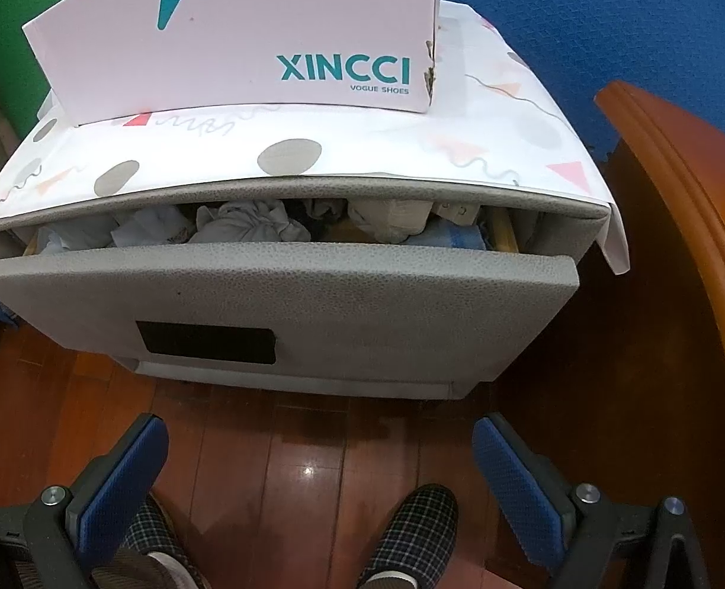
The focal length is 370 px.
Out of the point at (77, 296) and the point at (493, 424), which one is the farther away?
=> The point at (77, 296)
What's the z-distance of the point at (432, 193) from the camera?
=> 16 centimeters
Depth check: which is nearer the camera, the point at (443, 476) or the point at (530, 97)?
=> The point at (530, 97)
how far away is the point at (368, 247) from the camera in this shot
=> 17 centimeters
